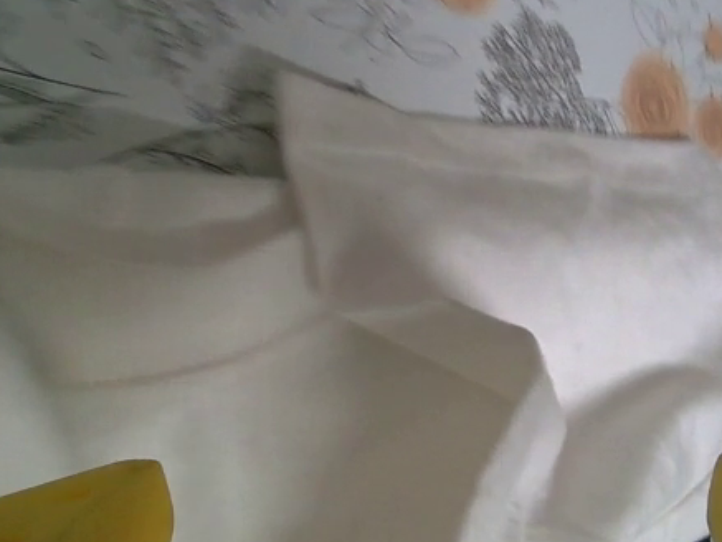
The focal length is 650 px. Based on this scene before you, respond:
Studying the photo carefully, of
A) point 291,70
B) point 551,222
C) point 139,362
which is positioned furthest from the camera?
point 551,222

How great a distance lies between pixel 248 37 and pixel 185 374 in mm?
88

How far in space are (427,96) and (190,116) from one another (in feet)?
0.239

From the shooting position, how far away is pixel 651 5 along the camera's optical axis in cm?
24.6

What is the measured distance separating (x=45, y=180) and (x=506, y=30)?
0.148 metres

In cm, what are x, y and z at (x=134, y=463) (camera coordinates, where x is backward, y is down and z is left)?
(-9.3, 2.6, 3.1)

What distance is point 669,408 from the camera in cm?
20.9

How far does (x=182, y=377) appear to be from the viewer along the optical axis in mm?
158

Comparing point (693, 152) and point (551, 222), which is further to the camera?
point (693, 152)

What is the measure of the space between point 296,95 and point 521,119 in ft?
0.275

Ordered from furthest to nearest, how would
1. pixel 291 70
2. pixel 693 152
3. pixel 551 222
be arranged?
pixel 693 152 > pixel 551 222 > pixel 291 70

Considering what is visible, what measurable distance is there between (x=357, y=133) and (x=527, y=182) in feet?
0.214

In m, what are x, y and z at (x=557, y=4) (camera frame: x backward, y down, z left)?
(-0.223, -0.096, -0.071)

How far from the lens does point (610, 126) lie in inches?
9.36

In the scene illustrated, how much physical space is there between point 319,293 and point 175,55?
0.228 ft

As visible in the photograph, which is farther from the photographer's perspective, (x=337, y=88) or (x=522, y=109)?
(x=522, y=109)

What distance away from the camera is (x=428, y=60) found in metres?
0.198

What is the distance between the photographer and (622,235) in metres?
0.214

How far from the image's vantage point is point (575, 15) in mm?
227

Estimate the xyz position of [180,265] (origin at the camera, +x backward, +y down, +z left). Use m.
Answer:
(-0.155, -0.001, 0.042)

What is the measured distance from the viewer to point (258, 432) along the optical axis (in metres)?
0.167

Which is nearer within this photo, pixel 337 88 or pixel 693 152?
pixel 337 88

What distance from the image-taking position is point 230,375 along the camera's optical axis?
0.533 feet
